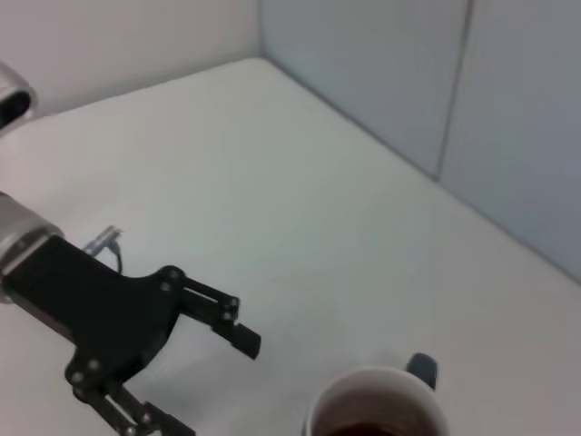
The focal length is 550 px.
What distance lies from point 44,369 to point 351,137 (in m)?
0.407

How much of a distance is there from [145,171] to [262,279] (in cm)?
21.5

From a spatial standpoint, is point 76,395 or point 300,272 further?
point 300,272

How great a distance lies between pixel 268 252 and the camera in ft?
1.703

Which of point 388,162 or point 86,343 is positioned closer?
point 86,343

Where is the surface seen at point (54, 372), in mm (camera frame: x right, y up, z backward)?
(-186, -119, -428)

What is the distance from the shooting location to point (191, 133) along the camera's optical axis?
26.47 inches

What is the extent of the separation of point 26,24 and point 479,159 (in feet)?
1.712

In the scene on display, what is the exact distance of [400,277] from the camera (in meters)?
0.492

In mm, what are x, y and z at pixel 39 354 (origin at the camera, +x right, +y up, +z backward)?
(-204, -108, -441)

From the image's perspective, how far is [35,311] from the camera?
0.325m

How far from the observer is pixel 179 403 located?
1.330 ft

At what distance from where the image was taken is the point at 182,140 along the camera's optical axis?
66.3cm

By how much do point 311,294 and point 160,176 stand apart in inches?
9.40

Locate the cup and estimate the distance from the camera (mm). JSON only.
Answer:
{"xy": [377, 409], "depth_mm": 340}

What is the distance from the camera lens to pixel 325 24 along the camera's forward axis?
0.650 m

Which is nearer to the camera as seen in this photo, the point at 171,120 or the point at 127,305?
the point at 127,305

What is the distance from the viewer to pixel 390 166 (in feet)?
2.012
